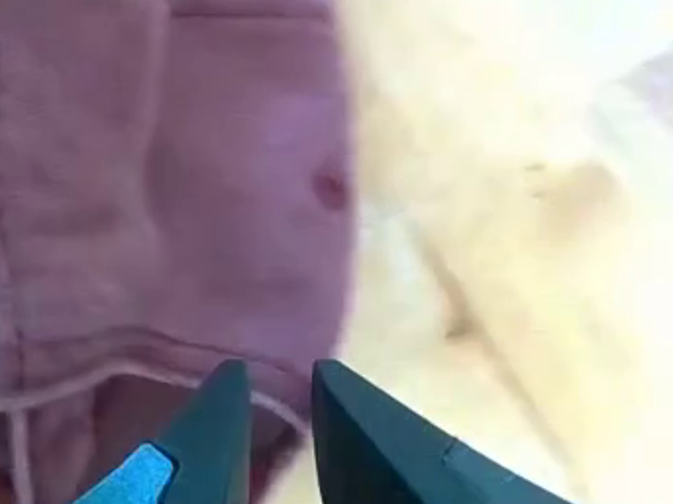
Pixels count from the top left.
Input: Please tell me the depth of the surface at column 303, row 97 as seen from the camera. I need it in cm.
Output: 15.8
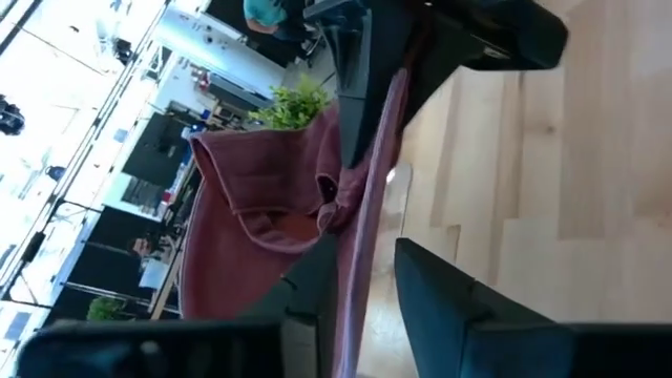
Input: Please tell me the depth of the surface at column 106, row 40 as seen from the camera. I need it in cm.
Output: 352.9
